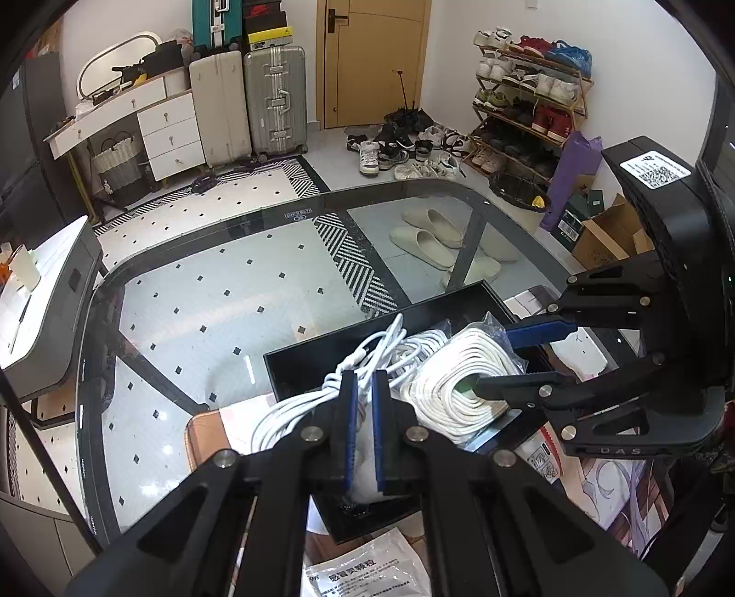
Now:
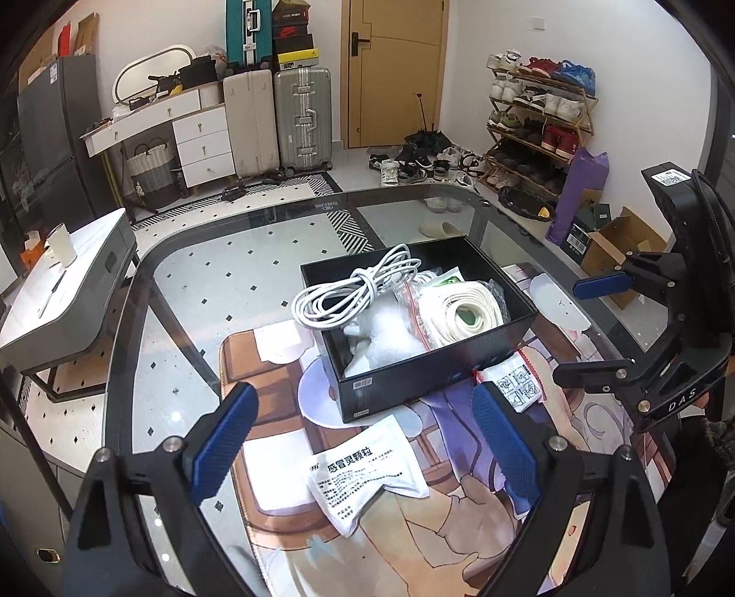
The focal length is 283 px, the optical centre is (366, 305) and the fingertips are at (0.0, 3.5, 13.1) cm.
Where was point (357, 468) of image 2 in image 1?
[360, 576]
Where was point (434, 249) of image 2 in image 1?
[440, 303]
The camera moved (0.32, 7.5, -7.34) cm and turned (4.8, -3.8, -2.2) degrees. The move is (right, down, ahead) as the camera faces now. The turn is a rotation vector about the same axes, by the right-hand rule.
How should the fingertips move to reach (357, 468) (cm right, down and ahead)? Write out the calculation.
In image 1: (360, 576)
Lens distortion: too large to triangulate
Depth by eye ~ 18.2 cm
Right of the camera ~ -0.7 cm
Down from the camera ~ 12.0 cm
From the fingertips = (right, down, depth) - fingertips = (-0.7, 12.0, 18.2) - (0.0, 3.5, 13.1) = (-0.7, 8.5, 5.1) cm
Between the fingers? no
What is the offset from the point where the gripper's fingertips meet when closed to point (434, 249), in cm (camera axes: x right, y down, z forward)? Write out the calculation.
In image 1: (440, 303)
Lens distortion: small
With the camera's turn undone = (440, 303) rotated by (-4.8, 3.8, 2.2) degrees = (460, 330)
Shift in y = 330 - 249 = 81 px
Pixels from centre = 330 - 305 = 25 px
Depth = (focal length * move down - pixels from centre * move ahead) / shift = (283 * 7.5 - 25 * (-7.34)) / 81 = (2122.5 - (-183.5)) / 81 = 2306 / 81 = 28.5 cm
Right of the camera ~ 7.1 cm
Down from the camera ~ -5.8 cm
From the fingertips = (right, down, depth) - fingertips = (7.1, -5.8, 28.5) - (0.0, 3.5, 13.1) = (7.1, -9.3, 15.4) cm
Between the fingers? no
